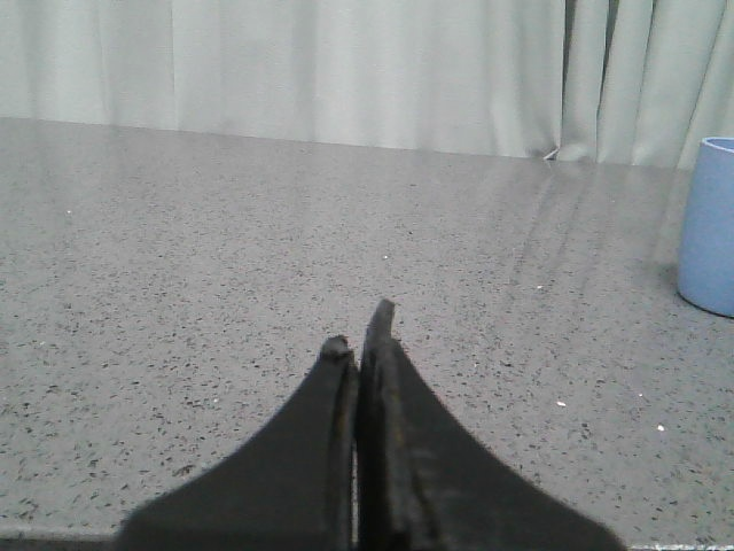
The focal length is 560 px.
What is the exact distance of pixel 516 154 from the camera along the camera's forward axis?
2.618 ft

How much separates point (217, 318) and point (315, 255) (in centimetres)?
11.1

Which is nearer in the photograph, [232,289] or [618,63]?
[232,289]

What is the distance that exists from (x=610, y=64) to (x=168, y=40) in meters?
0.578

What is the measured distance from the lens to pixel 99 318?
0.999 feet

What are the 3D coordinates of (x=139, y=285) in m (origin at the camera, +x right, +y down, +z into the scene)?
(-0.140, 0.021, 0.345)

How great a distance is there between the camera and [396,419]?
0.085 metres

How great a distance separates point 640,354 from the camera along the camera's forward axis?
317 mm

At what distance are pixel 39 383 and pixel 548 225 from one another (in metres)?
0.420

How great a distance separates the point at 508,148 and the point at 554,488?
0.635 meters

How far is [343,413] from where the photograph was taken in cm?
9.3

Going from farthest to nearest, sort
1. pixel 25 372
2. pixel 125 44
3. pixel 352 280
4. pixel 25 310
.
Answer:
pixel 125 44
pixel 352 280
pixel 25 310
pixel 25 372

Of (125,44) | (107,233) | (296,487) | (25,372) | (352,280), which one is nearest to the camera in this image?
(296,487)

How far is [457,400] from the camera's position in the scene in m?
0.265

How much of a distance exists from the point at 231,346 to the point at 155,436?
7.1cm

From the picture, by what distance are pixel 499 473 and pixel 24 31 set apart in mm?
838

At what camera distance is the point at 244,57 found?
729 millimetres

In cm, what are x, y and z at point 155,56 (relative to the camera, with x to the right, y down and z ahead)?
(-27.2, -24.7, 72.5)

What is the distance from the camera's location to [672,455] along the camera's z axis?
0.241 meters

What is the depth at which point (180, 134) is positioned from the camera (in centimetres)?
75.3

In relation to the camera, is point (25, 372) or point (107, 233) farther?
point (107, 233)

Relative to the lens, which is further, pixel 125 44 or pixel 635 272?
pixel 125 44

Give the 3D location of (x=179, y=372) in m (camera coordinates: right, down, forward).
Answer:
(-0.089, 0.058, 0.266)
